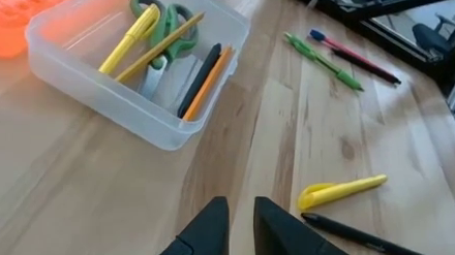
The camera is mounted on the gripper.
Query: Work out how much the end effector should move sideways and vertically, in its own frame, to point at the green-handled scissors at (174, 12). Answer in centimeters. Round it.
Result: 5 cm to the left, 8 cm up
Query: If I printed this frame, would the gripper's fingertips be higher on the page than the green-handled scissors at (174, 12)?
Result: no
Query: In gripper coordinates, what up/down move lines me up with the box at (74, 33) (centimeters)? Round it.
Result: 6 cm up
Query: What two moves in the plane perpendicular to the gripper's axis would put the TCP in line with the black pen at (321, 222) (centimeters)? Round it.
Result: 7 cm to the right, 9 cm down
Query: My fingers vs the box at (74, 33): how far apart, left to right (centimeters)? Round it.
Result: 12 cm to the left
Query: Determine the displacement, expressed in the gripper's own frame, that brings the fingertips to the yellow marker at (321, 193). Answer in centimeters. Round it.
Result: 8 cm to the right, 7 cm down, 16 cm forward
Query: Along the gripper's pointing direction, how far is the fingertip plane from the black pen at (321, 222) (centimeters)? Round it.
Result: 14 cm
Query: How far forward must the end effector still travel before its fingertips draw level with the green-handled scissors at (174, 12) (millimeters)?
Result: 289 mm
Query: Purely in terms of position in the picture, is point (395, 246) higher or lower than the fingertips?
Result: lower
